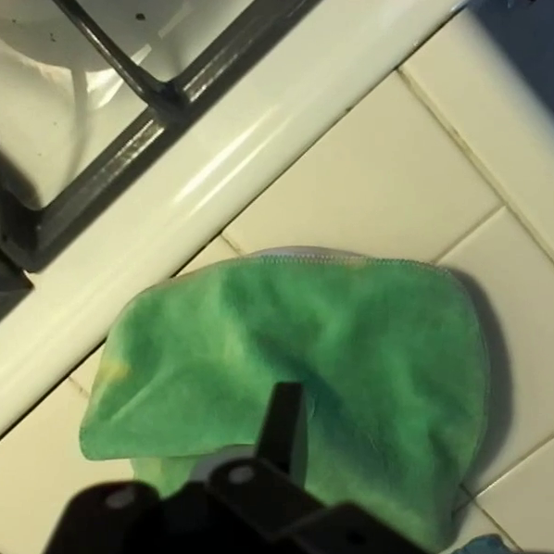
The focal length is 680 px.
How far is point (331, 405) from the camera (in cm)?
30.4
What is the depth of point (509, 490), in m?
0.363
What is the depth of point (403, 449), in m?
0.316
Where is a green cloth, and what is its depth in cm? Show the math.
Position in the image: (349, 324)
Edges: (108, 340), (485, 420)
Size in pixels = √((485 - 108)² + (420 - 340)²) = 385 px
Actual size ≈ 18.3 cm
Depth = focal length · actual size / size in pixels = 680 · 18.3 / 385 = 32.3 cm
